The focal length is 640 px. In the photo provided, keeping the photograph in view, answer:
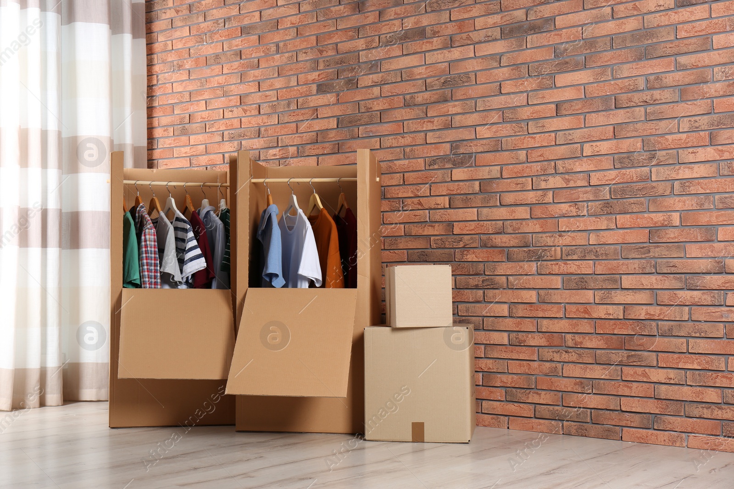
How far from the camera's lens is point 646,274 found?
9.23 feet

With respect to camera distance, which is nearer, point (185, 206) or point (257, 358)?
point (257, 358)

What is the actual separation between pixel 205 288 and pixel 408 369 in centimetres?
116

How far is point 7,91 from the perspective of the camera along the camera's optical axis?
143 inches

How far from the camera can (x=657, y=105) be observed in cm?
280

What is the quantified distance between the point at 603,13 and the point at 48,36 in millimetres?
3088

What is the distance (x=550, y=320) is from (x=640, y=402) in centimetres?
52

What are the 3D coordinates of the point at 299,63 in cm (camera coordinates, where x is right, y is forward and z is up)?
(-39, 376, 106)

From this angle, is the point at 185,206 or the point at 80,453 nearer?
the point at 80,453

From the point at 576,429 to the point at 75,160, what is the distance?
3211mm

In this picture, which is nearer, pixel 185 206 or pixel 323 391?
pixel 323 391

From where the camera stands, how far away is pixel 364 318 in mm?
2984

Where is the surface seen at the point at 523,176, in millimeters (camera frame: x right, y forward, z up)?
(756, 3104, 330)

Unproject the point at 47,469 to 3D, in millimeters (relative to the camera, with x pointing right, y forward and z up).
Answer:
(-1195, 2402, -843)

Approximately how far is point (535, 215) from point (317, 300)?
1113mm

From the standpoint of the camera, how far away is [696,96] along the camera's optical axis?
2725 millimetres

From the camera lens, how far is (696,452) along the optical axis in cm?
263

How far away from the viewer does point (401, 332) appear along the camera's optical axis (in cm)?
285

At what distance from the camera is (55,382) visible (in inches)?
147

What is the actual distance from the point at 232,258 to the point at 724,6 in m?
2.43

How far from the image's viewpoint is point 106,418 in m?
3.37
